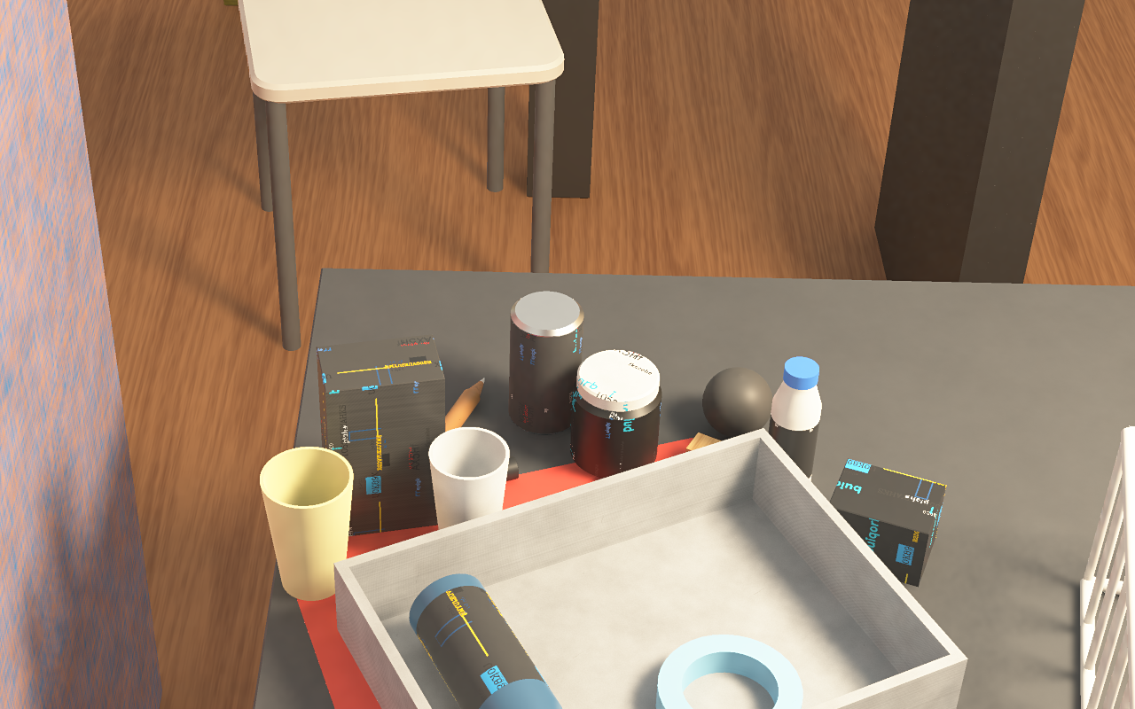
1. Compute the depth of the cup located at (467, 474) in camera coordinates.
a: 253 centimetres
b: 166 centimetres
b: 166 centimetres
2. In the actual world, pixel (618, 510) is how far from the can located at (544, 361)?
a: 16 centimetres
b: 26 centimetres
a: 16 centimetres
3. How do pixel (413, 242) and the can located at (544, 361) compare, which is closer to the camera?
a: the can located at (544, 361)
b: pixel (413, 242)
a: the can located at (544, 361)
